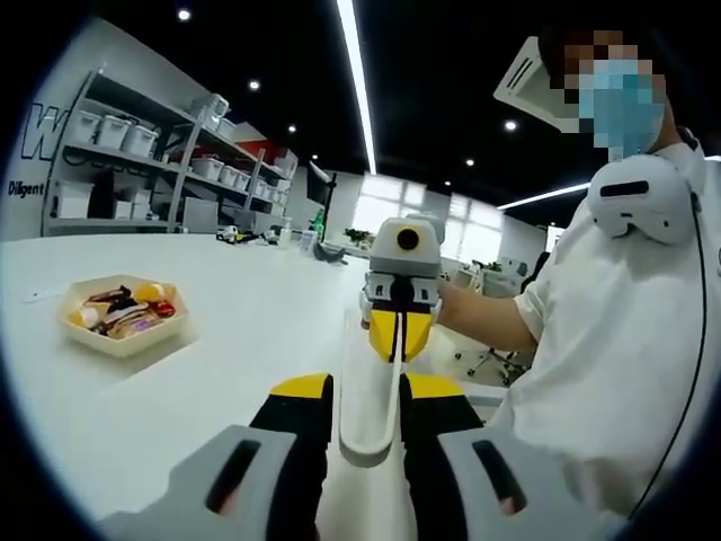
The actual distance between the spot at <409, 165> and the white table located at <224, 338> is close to 5217 millimetres.
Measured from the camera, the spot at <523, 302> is 362 millimetres away.
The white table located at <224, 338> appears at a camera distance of 259 millimetres.
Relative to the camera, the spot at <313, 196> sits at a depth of 2075 millimetres.
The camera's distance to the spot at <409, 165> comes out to 4768 millimetres.
